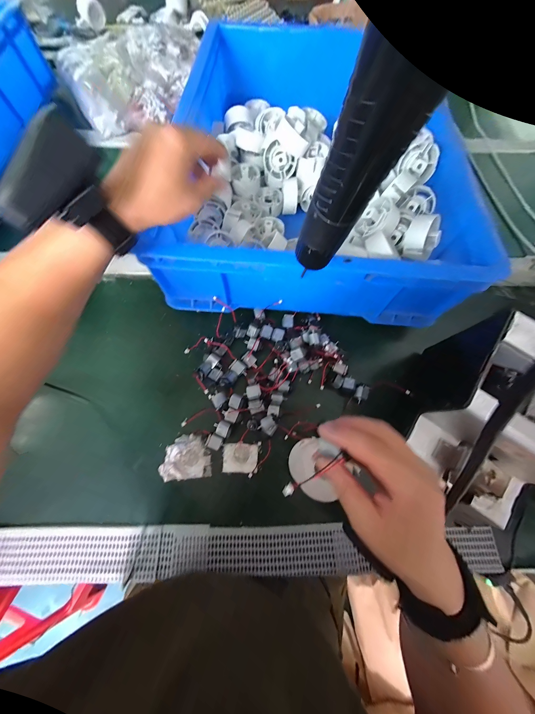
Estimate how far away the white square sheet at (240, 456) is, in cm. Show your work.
Endpoints: (222, 458), (258, 458)
True size ≈ 4.9 cm
Size in the image = 258 - 222 = 36 px
Focal length ≈ 240 px
Depth = focal length * true size / size in the image = 240 * 4.9 / 36 = 32.7 cm
